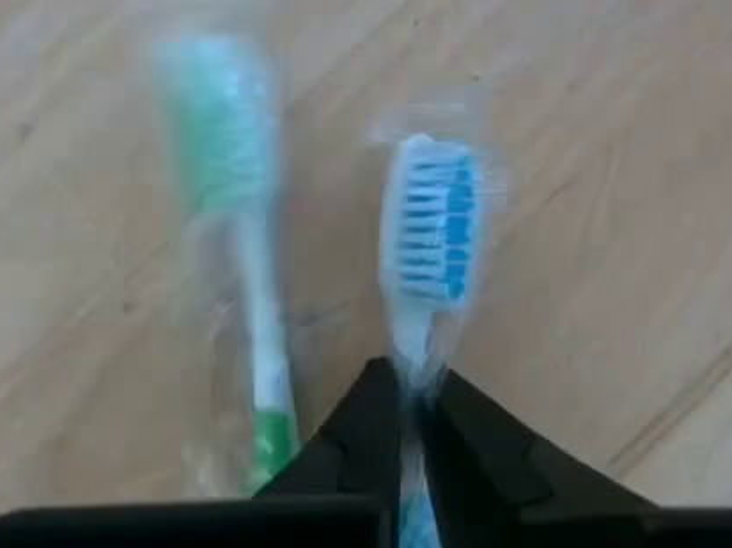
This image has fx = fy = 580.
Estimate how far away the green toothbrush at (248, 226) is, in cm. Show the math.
True size ≈ 6.3 cm
Edge pixels: (202, 36), (295, 415)
Size in the image = sqrt((295 - 202)^2 + (415 - 36)^2) = 390 px
Depth = focal length * true size / size in the image = 580 * 6.3 / 390 = 9.4 cm
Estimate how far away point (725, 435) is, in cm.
10.3
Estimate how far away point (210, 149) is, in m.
0.09
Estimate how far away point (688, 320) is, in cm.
10.1
